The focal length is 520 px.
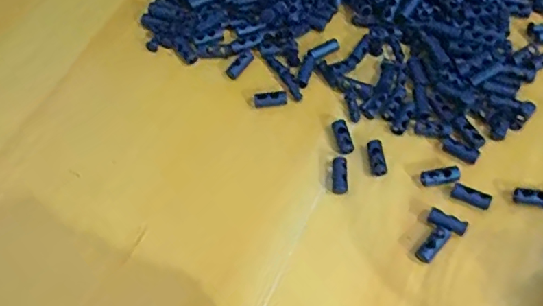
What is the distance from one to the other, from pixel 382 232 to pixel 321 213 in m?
0.03

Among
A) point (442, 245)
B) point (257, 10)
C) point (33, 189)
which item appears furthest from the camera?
point (257, 10)

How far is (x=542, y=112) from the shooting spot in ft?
0.92

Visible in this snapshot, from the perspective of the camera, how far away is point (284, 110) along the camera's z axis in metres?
0.28

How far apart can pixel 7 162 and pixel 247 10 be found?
0.16 metres

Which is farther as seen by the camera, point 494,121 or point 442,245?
point 494,121

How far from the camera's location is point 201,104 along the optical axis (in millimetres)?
290

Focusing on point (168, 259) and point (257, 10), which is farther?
point (257, 10)

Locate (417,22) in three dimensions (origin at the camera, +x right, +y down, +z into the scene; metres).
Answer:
(0.084, -0.075, 0.297)

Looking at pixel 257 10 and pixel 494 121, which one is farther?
pixel 257 10

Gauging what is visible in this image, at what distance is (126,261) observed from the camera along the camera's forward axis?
25.0 centimetres

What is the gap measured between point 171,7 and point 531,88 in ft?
0.69

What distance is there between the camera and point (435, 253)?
240 millimetres

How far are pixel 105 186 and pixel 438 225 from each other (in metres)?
0.17

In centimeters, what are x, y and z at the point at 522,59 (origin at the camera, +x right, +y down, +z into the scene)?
(14.0, -5.2, 28.9)

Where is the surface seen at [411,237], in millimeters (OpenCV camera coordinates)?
(67, 40, 249)

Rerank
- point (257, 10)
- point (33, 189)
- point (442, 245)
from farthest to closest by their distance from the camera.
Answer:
point (257, 10), point (33, 189), point (442, 245)

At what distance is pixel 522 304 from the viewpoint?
0.23 metres

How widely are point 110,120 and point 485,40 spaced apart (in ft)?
0.69

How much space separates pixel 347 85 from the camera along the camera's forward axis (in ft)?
0.95

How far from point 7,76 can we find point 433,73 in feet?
0.80

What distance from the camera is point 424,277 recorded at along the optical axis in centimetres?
23.9

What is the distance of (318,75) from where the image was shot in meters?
0.29
